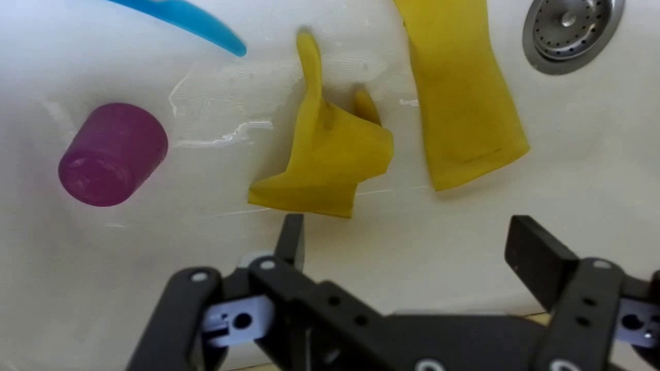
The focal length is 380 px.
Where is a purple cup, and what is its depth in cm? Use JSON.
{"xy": [115, 152], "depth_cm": 30.9}
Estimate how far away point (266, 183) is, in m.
0.402
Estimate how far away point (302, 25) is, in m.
0.351
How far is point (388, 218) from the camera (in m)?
0.476
